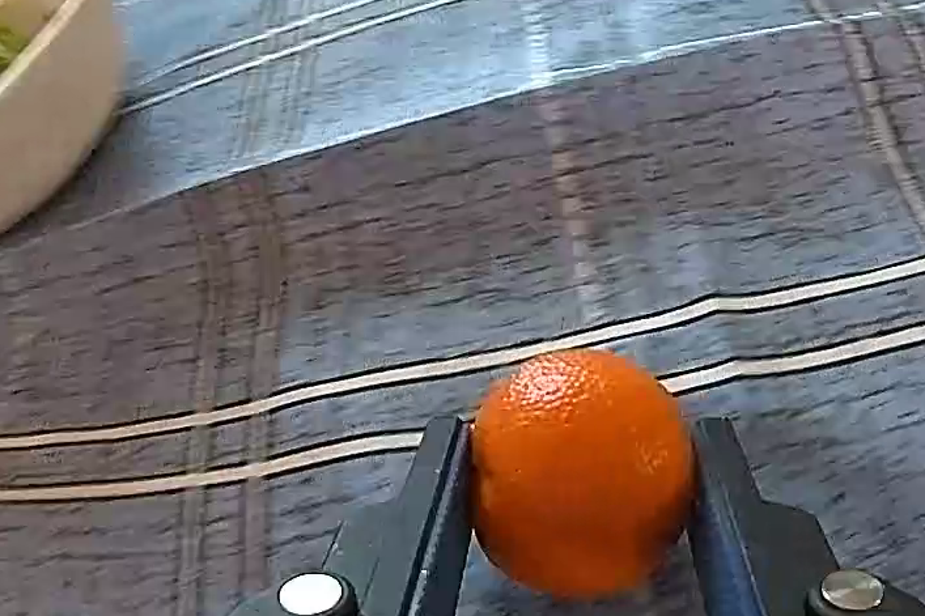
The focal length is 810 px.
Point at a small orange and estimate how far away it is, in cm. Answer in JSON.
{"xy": [585, 475], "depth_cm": 10.2}
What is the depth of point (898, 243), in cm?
15.0
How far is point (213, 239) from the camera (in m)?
0.185
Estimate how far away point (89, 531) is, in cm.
14.6
